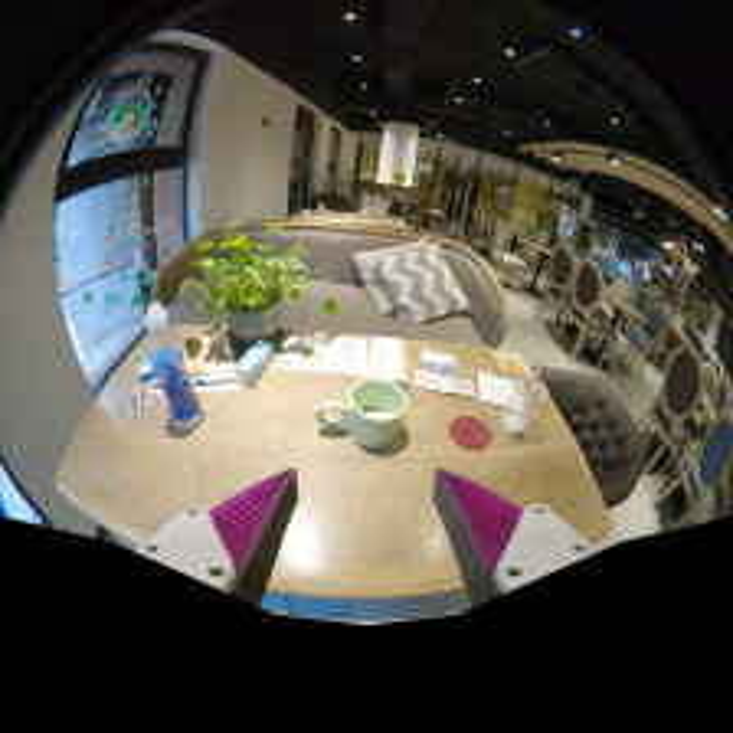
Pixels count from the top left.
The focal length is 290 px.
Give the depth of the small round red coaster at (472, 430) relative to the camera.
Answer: 55.1 cm
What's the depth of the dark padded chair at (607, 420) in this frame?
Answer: 73.8 cm
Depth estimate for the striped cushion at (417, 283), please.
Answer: 135.3 cm
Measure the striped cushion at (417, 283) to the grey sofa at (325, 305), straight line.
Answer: 77.7 cm
